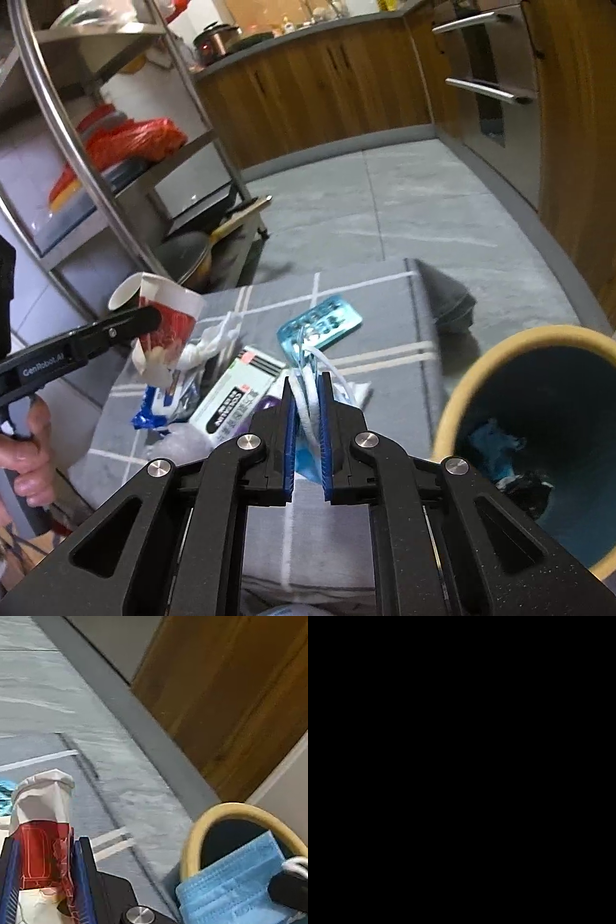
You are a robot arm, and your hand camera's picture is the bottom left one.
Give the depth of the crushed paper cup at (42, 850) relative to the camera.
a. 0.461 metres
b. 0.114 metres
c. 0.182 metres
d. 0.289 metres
b
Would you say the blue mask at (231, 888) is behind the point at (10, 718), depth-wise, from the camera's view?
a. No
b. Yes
a
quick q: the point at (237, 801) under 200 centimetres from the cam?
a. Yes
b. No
a
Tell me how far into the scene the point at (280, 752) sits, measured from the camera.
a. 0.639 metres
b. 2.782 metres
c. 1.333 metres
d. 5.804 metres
a
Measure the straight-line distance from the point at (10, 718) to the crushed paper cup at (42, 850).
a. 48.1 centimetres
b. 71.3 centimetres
b
